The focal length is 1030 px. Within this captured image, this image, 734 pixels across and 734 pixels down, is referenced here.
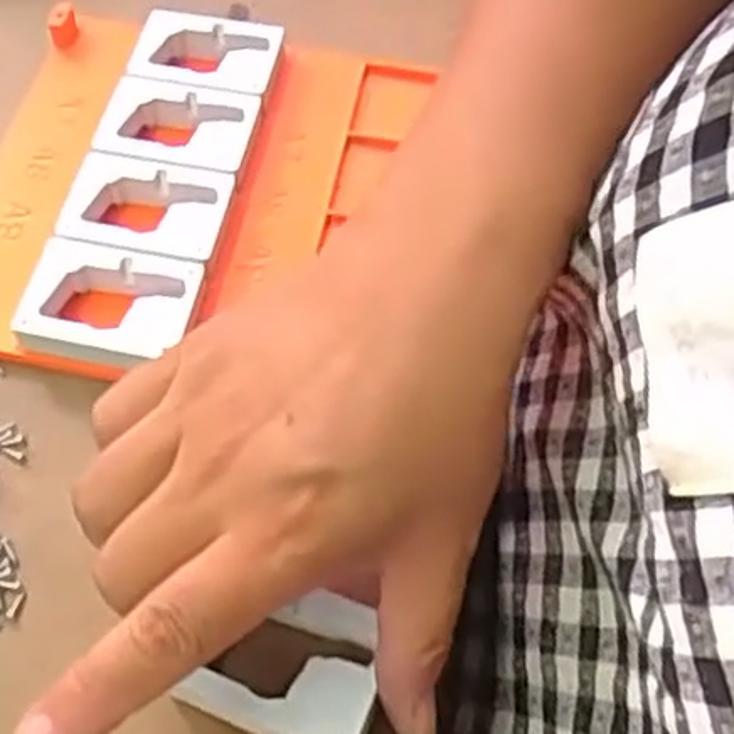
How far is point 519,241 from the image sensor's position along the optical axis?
26.7 cm

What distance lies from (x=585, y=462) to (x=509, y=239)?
7.4 cm

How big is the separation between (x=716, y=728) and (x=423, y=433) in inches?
3.36

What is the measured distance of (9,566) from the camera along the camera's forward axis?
30.5 cm

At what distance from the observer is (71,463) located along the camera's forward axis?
12.76 inches

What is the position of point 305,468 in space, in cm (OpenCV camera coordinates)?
(-1.5, 2.4, 24.3)

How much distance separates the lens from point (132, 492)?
0.259 m

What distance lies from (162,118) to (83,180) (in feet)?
0.164

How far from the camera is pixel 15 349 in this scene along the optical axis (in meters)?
0.340

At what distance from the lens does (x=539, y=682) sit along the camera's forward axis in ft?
1.012

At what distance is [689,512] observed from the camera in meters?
0.218

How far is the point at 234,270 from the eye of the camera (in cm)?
36.2

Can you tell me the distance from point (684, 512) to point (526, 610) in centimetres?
11.4

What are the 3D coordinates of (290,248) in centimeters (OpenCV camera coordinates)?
(-2.9, -4.4, 37.2)

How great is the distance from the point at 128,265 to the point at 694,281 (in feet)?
0.652

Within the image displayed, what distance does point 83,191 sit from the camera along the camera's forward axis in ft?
1.187

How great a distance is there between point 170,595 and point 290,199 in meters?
0.187

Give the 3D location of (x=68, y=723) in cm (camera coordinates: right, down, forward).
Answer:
(-6.7, 7.9, 22.9)
